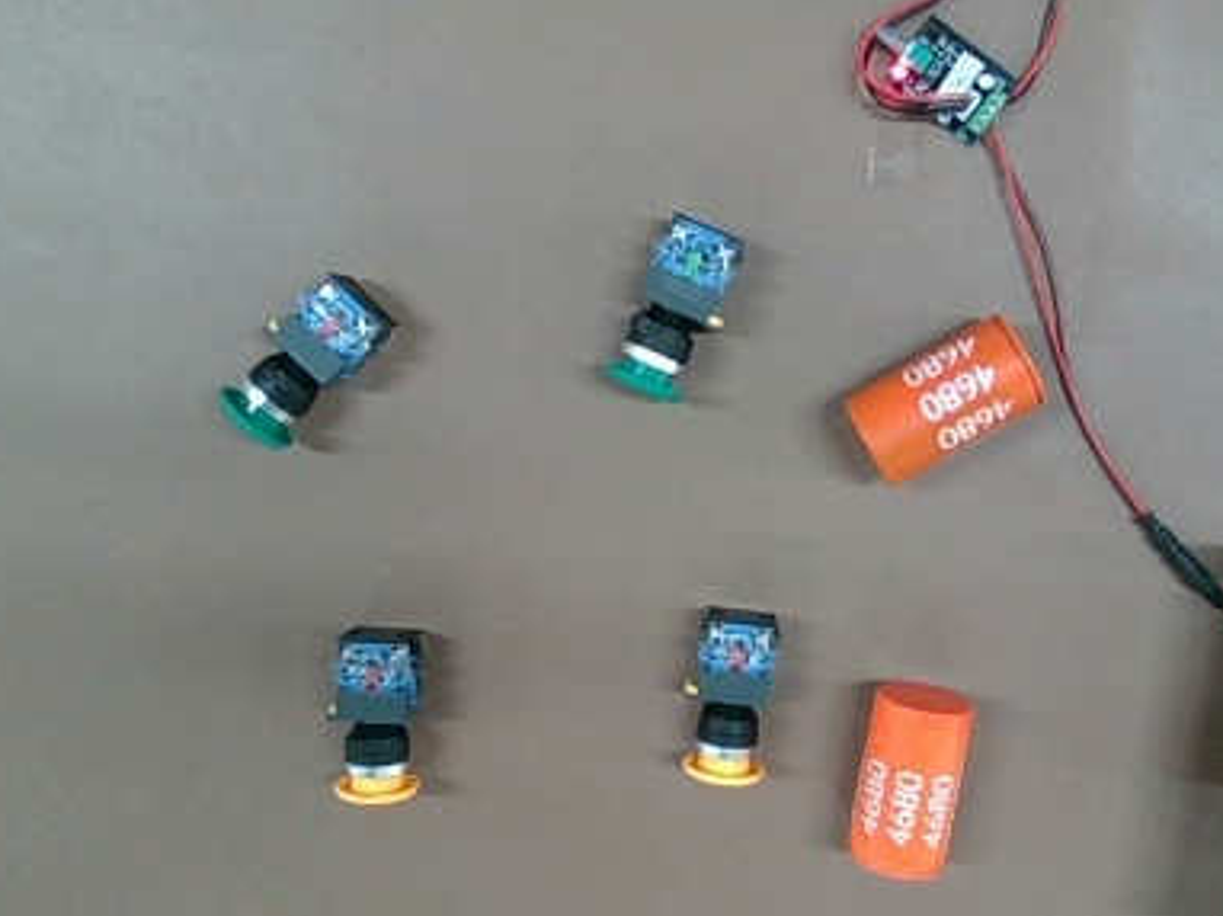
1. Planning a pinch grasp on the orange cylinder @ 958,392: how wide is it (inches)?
1.7 inches.
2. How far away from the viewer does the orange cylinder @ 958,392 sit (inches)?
20.9 inches.
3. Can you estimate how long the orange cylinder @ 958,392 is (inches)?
3.1 inches.
